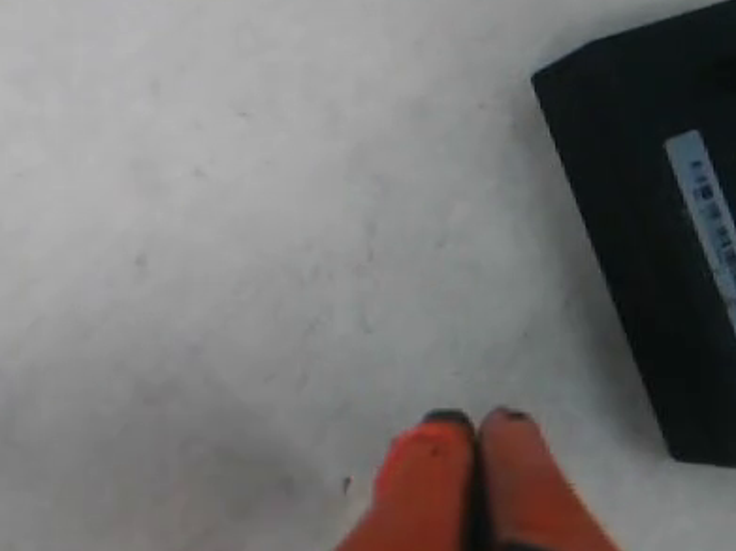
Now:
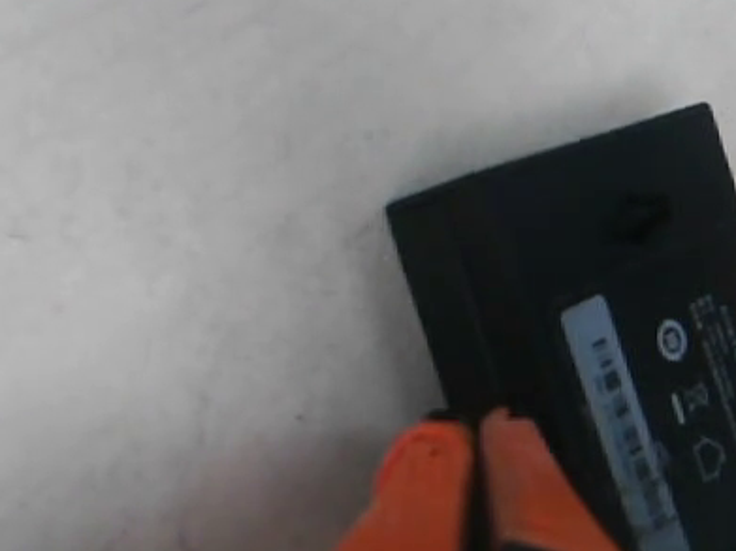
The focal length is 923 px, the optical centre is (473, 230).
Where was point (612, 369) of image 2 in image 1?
[707, 184]
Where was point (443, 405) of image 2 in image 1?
[573, 224]
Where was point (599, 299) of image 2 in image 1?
[695, 133]
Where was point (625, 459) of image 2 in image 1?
[718, 249]
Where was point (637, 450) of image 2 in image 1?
[727, 244]
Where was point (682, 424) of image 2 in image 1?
out of view
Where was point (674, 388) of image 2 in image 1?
out of view
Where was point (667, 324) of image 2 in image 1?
out of view
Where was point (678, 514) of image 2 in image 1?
out of view
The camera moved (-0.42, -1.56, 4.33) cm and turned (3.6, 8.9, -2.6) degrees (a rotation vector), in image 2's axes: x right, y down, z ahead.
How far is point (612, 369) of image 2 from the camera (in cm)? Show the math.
In image 1: (707, 184)
Lens distortion: small
With the camera's turn undone = (707, 184) rotated by (-3.6, -8.9, 2.6) degrees = (559, 250)
Disparity in y = 250 - 369 = -119 px
Pixels from centre = 250 - 230 = 20 px
Depth = (focal length * move down - pixels from centre * move ahead) / disparity = (923 * (-1.56) - 20 * 4.33) / (-119) = (-1439.88 - 86.6) / (-119) = -1526.48 / (-119) = 12.8 cm
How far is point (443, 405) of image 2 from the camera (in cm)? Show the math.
In image 1: (573, 224)
Lens distortion: small
With the camera's turn undone = (573, 224) rotated by (-3.6, -8.9, 2.6) degrees = (428, 283)
Disparity in y = 283 - 405 = -122 px
Pixels from centre = 283 - 230 = 53 px
Depth = (focal length * move down - pixels from centre * move ahead) / disparity = (923 * (-1.56) - 53 * 4.33) / (-122) = (-1439.88 - 229.49) / (-122) = -1669.37 / (-122) = 13.7 cm
